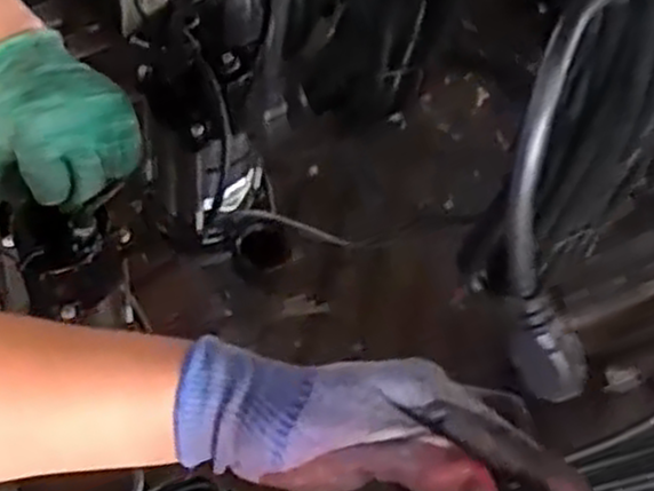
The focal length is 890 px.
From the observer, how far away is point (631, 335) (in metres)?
0.82

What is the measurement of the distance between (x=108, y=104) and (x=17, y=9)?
0.10m

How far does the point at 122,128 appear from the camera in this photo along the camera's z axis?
1.849ft

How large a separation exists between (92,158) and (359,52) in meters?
0.17

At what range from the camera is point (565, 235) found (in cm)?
44.9

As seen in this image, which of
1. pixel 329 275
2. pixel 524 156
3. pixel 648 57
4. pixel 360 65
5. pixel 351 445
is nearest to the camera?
pixel 524 156

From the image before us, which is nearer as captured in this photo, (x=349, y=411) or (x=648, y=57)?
(x=648, y=57)

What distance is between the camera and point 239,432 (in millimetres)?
402

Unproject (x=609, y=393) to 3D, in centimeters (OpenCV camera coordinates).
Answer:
(26.2, 13.9, 85.4)

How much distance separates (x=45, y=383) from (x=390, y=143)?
2.225 feet

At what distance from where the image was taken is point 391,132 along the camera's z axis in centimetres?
102.2

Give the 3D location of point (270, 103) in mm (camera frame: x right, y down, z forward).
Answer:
(-28, -68, 435)

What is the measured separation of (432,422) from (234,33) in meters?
0.24

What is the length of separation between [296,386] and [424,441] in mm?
61

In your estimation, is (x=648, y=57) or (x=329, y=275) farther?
(x=329, y=275)

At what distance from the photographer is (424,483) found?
38.2 centimetres

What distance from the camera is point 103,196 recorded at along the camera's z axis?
1.804ft

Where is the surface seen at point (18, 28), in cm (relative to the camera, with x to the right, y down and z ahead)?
(-20.6, -14.5, 58.5)

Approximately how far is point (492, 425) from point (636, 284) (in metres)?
0.45

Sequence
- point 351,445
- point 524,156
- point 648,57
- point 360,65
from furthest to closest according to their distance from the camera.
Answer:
point 360,65
point 351,445
point 648,57
point 524,156

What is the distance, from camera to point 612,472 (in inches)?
29.90

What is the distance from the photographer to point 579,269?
0.84 m
